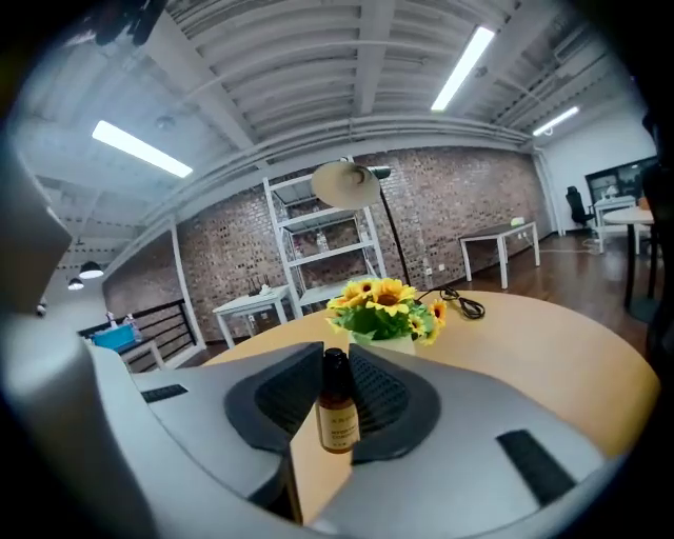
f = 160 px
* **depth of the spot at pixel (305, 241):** 89.9 in
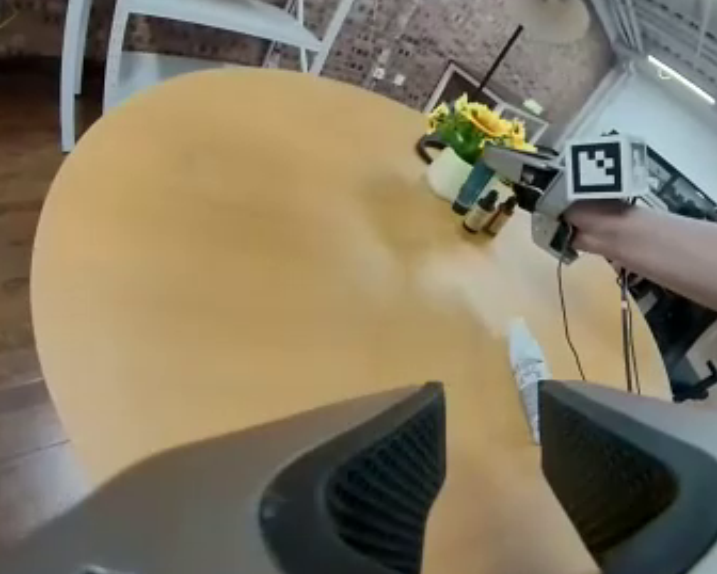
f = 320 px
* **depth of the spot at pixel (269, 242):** 13.7 in
